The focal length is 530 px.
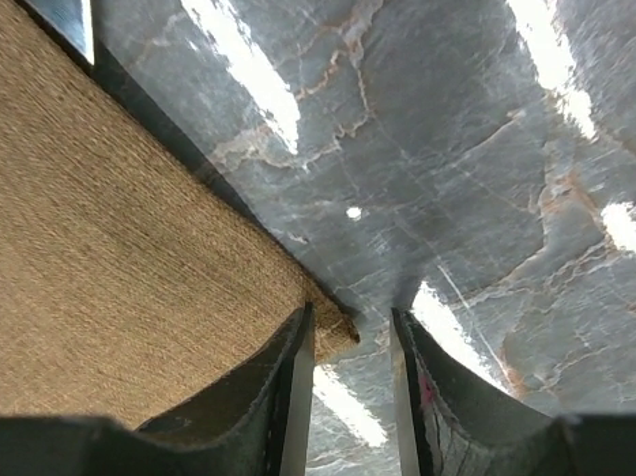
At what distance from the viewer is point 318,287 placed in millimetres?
149

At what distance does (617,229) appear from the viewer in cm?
12.5

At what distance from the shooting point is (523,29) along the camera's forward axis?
0.101 meters

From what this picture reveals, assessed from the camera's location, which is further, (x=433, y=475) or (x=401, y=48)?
(x=401, y=48)

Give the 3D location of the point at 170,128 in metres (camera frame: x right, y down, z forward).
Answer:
(-0.034, -0.025, 0.125)

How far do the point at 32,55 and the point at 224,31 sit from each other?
0.043 metres

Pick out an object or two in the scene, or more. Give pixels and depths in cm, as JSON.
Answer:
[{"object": "large brown cloth napkin", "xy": [75, 259], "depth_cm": 15.4}]

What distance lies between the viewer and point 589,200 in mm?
121

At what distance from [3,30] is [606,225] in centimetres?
14.1

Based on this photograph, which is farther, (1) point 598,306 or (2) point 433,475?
(1) point 598,306

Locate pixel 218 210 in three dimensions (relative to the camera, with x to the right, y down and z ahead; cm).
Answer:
(-2.5, -0.7, 13.6)

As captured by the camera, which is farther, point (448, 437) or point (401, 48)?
point (401, 48)

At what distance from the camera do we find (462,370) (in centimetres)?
9.5

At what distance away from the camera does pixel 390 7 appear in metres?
0.102

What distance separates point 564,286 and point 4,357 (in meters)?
0.183

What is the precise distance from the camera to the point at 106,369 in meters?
0.184

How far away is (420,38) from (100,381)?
6.14 inches

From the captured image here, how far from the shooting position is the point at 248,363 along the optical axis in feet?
0.337
